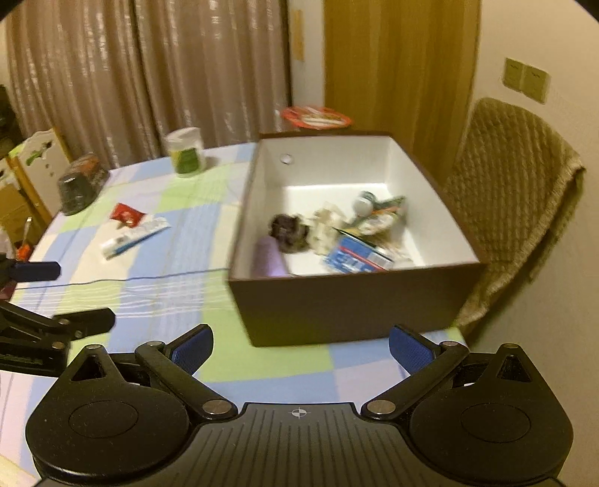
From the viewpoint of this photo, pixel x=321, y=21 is 52.8 cm away.
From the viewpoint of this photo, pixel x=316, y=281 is 22.4 cm away.
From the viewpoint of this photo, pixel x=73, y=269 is 40.5 cm away.
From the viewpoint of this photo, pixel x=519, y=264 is 52.3 cm away.
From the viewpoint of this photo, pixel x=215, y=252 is 42.0 cm away.
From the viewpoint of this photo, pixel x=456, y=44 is 54.8 cm away.
